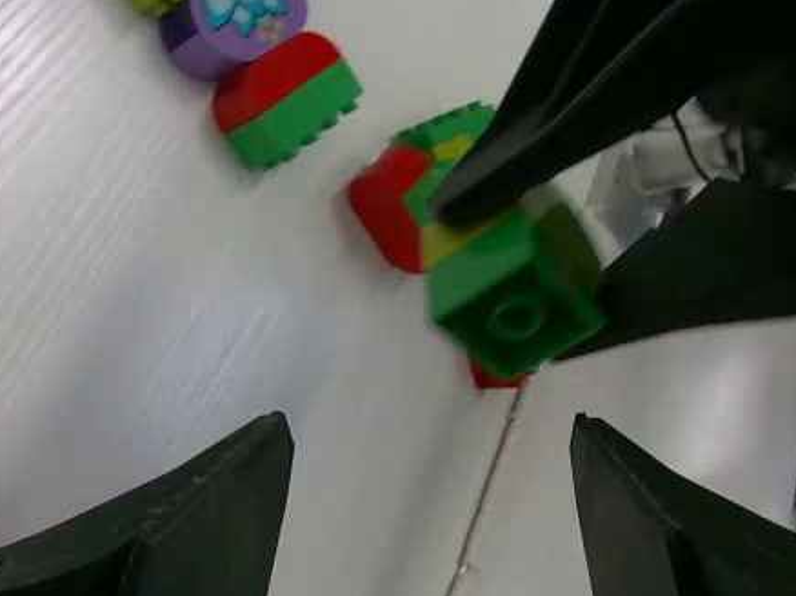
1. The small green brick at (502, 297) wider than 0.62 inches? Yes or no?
Yes.
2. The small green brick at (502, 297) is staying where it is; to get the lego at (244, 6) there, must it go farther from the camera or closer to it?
Closer.
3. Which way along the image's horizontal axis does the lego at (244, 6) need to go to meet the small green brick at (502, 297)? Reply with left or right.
Right.
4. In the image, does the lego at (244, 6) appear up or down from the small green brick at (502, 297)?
Up.
